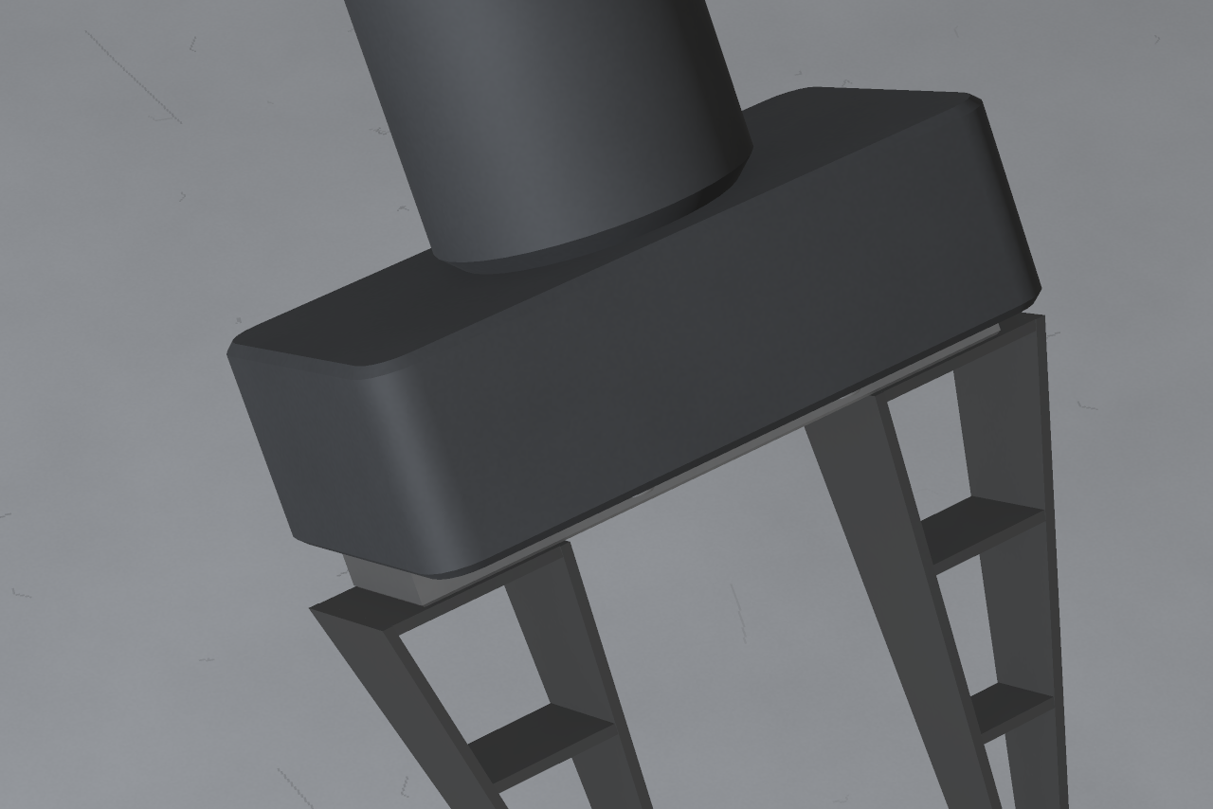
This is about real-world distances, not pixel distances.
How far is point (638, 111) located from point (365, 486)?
0.203ft

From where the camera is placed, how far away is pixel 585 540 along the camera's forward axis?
3.304 ft

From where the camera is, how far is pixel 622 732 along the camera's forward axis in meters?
0.63

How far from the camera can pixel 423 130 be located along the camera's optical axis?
613 mm

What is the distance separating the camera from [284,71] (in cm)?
111.6

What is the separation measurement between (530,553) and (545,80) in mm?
65

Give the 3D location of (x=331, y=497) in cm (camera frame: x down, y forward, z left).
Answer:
(1.3, 61.9, 3.7)

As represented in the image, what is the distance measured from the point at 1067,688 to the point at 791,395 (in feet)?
1.23

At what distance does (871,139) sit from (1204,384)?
17.10 inches

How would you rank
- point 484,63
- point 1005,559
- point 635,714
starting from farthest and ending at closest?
point 635,714 → point 1005,559 → point 484,63

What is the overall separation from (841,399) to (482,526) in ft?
0.19

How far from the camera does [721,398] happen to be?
0.61 m

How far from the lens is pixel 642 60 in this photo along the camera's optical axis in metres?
0.61

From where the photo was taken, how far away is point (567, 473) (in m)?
0.60

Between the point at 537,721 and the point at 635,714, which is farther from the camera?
the point at 635,714

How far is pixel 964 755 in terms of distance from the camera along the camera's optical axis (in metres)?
0.66

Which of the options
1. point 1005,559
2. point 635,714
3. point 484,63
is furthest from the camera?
point 635,714

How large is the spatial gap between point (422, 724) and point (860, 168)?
97 millimetres

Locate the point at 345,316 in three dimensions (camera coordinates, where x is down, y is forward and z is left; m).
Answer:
(-0.012, 0.625, 0.036)

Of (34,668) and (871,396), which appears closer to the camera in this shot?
(871,396)

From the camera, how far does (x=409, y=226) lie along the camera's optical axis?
1.08m

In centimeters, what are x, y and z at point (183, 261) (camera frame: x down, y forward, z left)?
(-3.3, 106.8, 9.9)
